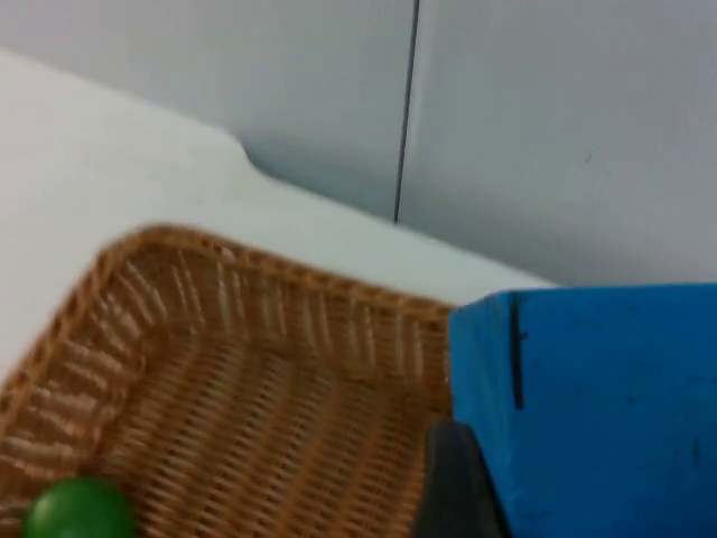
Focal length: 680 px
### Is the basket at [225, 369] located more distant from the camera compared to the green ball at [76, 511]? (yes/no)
yes

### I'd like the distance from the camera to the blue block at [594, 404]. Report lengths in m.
0.081 m

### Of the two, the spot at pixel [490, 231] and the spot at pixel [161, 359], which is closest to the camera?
the spot at pixel [161, 359]

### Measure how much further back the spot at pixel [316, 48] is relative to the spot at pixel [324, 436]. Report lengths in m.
0.067 m

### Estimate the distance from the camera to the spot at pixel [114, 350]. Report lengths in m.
0.350 m

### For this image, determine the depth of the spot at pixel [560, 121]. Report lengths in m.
0.374 m

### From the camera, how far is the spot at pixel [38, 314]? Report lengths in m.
0.387 m

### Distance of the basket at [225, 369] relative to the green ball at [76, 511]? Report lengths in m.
0.102 m

